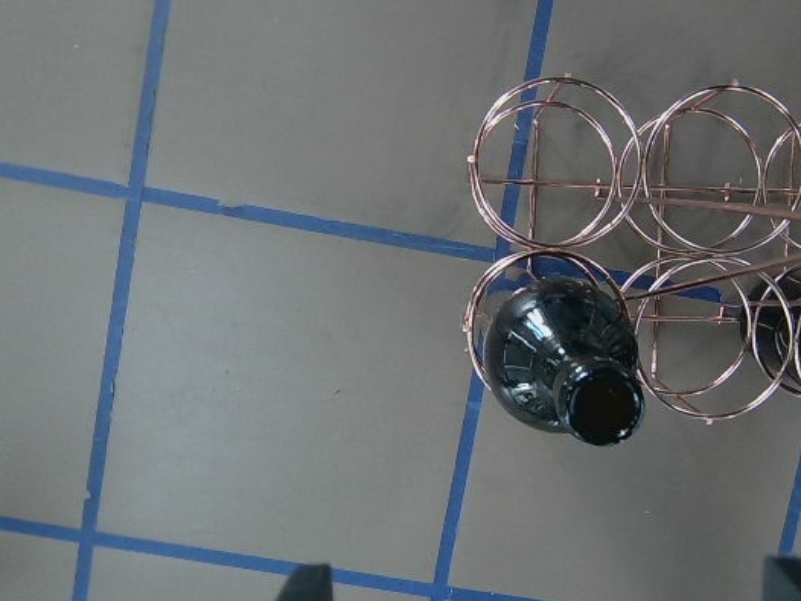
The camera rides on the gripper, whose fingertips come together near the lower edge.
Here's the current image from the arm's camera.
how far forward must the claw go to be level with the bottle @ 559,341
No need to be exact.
Approximately 14 cm
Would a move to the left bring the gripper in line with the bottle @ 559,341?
No
